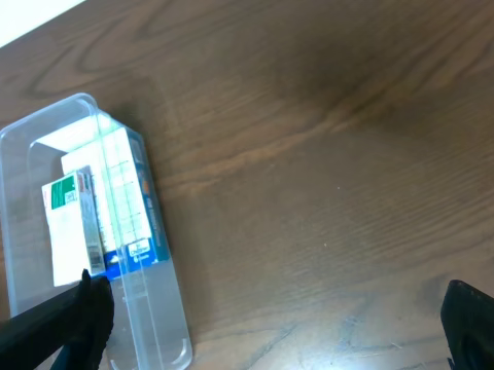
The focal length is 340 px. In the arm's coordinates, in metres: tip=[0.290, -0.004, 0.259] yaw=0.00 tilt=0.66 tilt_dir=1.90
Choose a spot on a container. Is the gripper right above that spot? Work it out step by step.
Container: at (148, 344)
Going straight down, the gripper lands at: (340, 265)
Error right in the picture ≈ -0.191 m
Error up in the picture ≈ -0.081 m
Picture right, in the arm's axes = (cos(yaw), sin(yaw)) = (cos(0.00), sin(0.00)) = (1.000, 0.000)
Picture up, in the arm's axes = (-sin(yaw), cos(yaw)) = (0.000, 1.000)
Move = error right * picture right + error up * picture up = -0.191 * (1.000, 0.000) + (-0.081) * (0.000, 1.000) = (-0.191, -0.081) m
Goal = tip + move = (0.290, -0.004) + (-0.191, -0.081) = (0.099, -0.085) m
Distance to move = sqrt((-0.191)^2 + (-0.081)^2) = 0.207 m
Lined up (within 0.02 m)? 0.207 >= 0.02, so no
